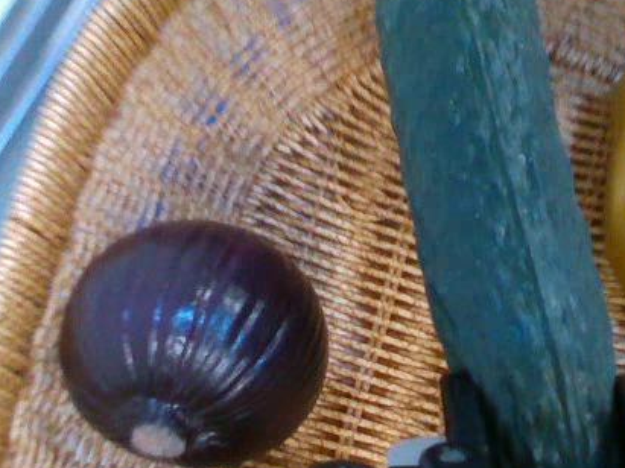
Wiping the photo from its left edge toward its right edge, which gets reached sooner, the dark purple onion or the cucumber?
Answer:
the dark purple onion
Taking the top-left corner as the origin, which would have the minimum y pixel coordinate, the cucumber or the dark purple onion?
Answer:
the cucumber
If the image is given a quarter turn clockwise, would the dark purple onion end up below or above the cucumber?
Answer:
above
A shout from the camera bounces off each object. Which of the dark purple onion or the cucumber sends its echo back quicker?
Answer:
the cucumber
